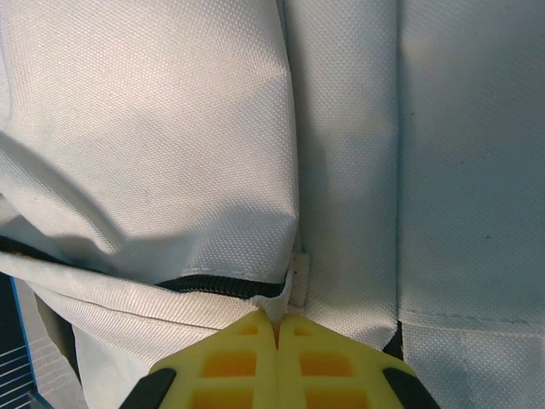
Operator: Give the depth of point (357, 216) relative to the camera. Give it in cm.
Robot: 9.7 centimeters
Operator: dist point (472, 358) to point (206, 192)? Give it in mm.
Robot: 91 millimeters
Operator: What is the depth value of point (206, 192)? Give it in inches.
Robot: 4.2 inches
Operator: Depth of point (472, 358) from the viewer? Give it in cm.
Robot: 9.1 centimeters
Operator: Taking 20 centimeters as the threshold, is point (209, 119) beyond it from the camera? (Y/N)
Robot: N
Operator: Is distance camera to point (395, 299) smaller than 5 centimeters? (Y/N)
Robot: N
